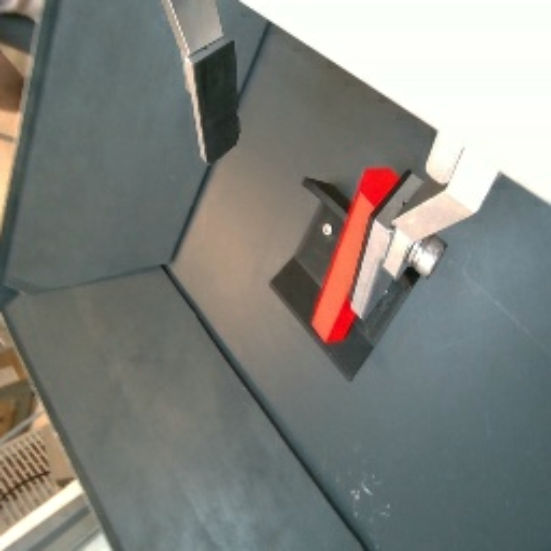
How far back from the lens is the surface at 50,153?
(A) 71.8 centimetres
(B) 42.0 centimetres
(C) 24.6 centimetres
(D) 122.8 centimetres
B
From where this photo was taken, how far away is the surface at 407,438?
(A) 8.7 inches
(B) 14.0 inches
B
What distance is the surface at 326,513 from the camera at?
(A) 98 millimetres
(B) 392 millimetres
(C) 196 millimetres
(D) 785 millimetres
B
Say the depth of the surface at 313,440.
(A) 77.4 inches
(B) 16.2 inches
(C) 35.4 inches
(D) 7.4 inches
B
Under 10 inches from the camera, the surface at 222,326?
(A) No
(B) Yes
A
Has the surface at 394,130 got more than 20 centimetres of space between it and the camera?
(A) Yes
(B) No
A
